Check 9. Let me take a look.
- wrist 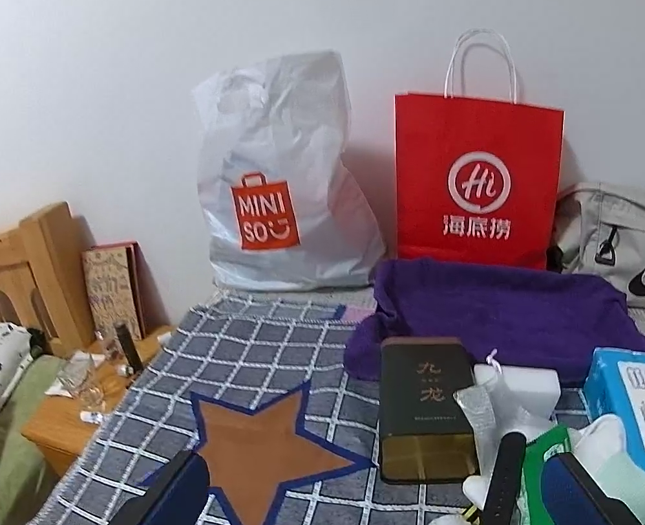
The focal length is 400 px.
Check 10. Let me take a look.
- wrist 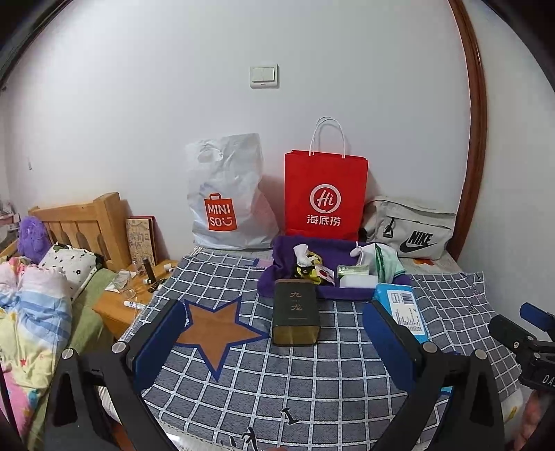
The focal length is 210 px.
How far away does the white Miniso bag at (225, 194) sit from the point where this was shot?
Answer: 19.4 inches
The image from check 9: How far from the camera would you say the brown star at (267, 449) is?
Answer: 12.3 inches
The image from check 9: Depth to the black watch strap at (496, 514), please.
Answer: 7.7 inches
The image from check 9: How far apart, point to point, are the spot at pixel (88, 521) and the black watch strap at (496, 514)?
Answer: 12.6 inches
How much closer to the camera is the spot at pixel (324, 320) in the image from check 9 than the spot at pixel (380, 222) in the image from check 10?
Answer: 3.7 inches
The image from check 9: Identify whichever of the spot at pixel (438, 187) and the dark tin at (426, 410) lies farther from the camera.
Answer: the spot at pixel (438, 187)
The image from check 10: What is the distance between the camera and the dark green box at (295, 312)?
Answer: 13.3 inches
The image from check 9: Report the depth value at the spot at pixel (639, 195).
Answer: 17.4 inches
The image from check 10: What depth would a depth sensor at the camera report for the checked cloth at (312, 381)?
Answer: 10.9 inches
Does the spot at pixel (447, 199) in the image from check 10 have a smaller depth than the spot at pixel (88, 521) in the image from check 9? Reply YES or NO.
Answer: NO
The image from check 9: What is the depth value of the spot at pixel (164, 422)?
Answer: 13.4 inches
